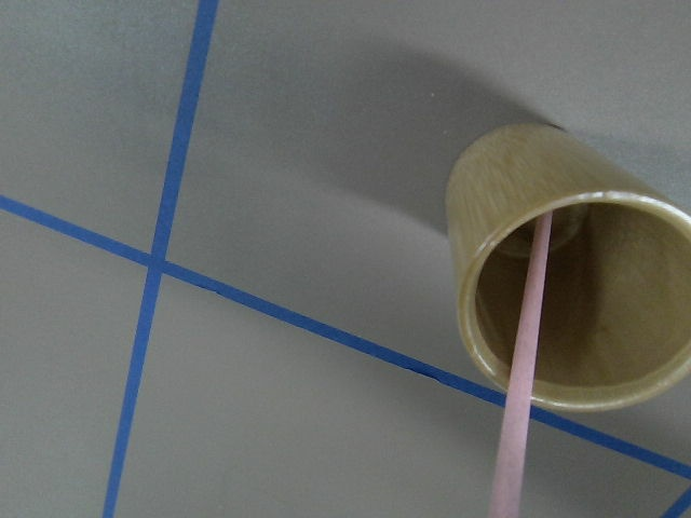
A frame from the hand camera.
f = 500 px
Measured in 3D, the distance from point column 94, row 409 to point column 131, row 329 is ninety-two millimetres.
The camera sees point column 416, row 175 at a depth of two hundred eighty-one millimetres.
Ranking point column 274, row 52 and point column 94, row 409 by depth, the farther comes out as point column 94, row 409.
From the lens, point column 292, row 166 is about two hundred ninety millimetres away.
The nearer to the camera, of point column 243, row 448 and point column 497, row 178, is point column 497, row 178.
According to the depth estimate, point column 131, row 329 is three hundred fifty-eight millimetres from the camera.
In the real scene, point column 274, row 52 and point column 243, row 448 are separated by two hundred eighty-nine millimetres, point to point.
